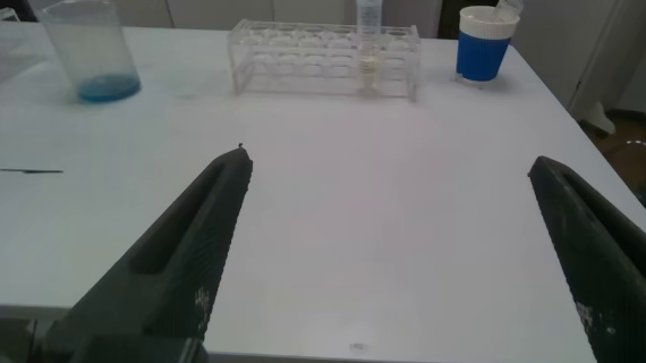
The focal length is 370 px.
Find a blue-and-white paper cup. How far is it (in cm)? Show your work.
Position in the image: (484, 33)
Opposite edges: (459, 35), (504, 52)
Size in the image = √((504 - 459)² + (52 - 35)²) = 48 px
Actual size ≈ 6.5 cm
Depth = focal length × actual size / size in the image = 370 × 6.5 / 48 = 50.1 cm
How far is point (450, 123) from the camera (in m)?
0.443
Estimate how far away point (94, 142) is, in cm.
39.2
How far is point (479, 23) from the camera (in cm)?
46.5
